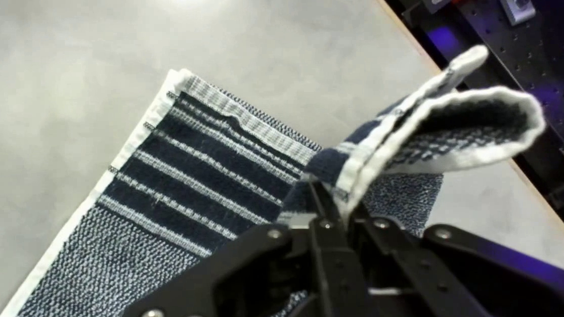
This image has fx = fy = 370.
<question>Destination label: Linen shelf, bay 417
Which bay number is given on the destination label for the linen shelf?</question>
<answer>Bay 417</answer>
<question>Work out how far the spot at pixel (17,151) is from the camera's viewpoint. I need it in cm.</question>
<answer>About 24.0 cm.</answer>
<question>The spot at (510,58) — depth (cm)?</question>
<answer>About 42.3 cm.</answer>
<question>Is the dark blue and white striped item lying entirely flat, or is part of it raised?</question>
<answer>Part of it is raised and bent over.</answer>
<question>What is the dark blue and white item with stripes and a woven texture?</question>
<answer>It is a cloth that resembles a kitchen towel.</answer>
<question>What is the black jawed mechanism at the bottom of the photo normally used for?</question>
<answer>It is normally used for grasping and holding objects.</answer>
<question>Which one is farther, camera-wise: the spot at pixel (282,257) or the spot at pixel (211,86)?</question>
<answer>The spot at pixel (211,86).</answer>
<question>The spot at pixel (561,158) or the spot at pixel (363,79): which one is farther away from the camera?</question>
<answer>The spot at pixel (561,158).</answer>
